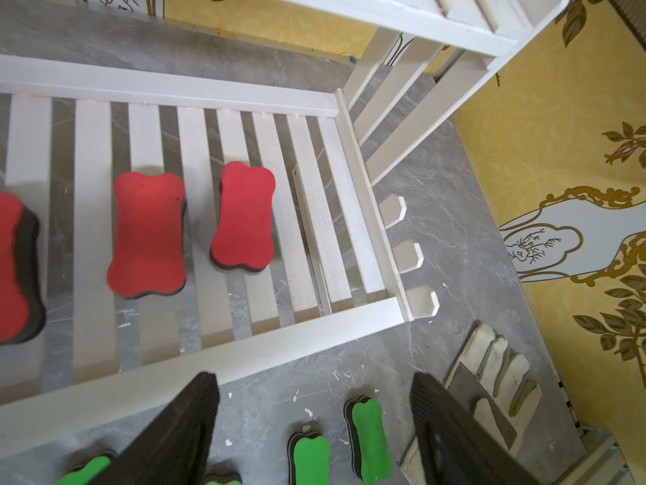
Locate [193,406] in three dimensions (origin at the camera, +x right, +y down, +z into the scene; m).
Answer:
(-0.040, 0.046, 0.081)

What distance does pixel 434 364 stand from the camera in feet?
1.284

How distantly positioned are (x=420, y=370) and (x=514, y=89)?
558mm

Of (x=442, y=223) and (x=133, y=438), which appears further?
(x=442, y=223)

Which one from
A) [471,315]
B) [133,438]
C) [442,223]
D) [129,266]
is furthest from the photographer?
[442,223]

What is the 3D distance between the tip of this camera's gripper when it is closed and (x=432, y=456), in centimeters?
4.1

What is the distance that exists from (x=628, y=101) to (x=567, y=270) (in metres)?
0.268

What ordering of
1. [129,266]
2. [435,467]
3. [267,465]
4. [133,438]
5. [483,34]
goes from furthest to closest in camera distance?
[267,465] → [133,438] → [129,266] → [483,34] → [435,467]

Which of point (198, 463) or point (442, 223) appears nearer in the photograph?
point (198, 463)

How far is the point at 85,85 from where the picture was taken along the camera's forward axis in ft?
0.571

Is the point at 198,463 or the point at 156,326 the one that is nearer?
the point at 198,463

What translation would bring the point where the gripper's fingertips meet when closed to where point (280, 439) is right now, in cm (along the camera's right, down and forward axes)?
(-4.0, 14.3, 18.7)

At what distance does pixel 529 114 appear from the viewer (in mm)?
551

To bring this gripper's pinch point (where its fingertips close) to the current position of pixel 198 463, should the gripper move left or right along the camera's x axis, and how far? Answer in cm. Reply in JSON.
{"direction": "left", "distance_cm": 3.5}

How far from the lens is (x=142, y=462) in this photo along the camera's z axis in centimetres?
5.9

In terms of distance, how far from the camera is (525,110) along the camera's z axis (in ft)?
1.822

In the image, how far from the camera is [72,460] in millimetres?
217

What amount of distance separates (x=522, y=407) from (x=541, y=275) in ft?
0.842

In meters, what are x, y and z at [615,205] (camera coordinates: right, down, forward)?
(0.474, -0.057, 0.461)

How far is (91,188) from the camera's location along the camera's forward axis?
164 millimetres

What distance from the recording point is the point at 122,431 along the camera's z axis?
234mm

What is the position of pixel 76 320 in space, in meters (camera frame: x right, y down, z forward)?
(-0.135, 0.040, 0.142)

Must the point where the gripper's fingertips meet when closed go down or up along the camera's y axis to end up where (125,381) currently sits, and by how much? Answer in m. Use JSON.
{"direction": "down", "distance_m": 0.019}

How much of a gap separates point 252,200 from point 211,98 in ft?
0.318

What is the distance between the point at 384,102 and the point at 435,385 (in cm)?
19.8

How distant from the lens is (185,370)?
0.485 feet

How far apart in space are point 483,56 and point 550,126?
520mm
